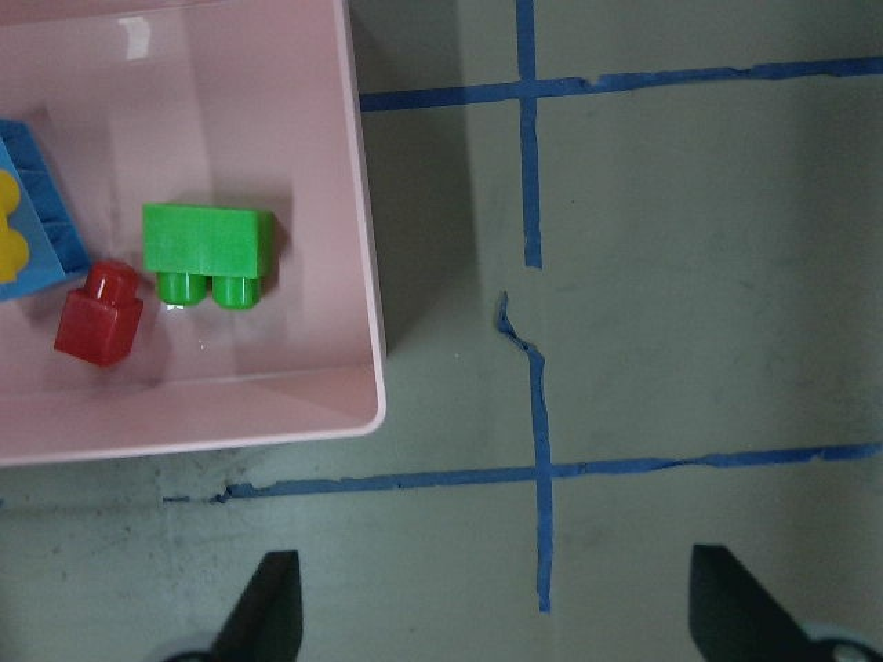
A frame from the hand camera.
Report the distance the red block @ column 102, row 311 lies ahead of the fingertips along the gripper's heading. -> About 8.4 in
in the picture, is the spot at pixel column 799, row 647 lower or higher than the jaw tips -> Lower
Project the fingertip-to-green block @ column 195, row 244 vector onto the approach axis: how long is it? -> About 8.1 in
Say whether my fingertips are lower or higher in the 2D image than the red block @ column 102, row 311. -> Lower
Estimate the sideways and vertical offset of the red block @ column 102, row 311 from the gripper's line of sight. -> Left by 8.2 in; up by 1.8 in
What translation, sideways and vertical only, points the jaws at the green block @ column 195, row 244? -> Left by 5.9 in; up by 3.3 in
